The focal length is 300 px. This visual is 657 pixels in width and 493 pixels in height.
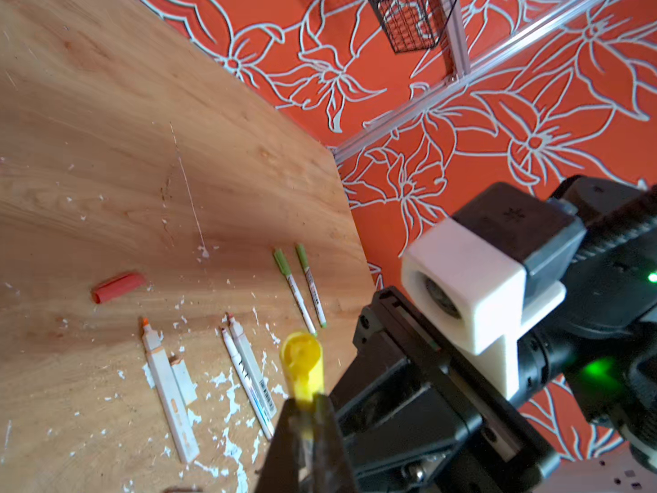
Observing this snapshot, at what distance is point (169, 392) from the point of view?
252mm

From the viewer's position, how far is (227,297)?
0.359 meters

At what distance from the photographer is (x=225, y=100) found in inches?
20.02

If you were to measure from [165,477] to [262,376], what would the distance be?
0.141 metres

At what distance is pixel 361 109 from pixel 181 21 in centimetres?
49.5

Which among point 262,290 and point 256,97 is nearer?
point 262,290

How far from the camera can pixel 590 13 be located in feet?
2.396

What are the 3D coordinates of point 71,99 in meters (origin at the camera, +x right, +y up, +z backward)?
(-0.254, 0.135, -0.272)

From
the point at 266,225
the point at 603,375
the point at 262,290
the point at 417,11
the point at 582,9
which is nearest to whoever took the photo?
the point at 603,375

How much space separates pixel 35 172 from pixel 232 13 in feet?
1.402

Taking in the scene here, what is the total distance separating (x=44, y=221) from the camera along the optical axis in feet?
0.721

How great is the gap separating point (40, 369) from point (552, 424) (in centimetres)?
87.6

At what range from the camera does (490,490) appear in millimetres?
141

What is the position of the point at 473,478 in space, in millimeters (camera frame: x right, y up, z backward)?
(65, -99, -147)

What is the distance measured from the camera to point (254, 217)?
18.27 inches

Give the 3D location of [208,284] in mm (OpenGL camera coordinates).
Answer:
(-141, -41, -341)

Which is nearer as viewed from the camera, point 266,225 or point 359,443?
point 359,443

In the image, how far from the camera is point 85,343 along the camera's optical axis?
0.218 m

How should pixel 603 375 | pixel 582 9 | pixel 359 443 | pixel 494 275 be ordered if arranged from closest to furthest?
pixel 359 443, pixel 494 275, pixel 603 375, pixel 582 9

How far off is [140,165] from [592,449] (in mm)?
927

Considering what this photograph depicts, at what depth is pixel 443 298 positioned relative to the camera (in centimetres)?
11.1

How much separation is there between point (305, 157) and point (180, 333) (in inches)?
20.88

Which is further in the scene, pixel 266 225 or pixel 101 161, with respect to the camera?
pixel 266 225
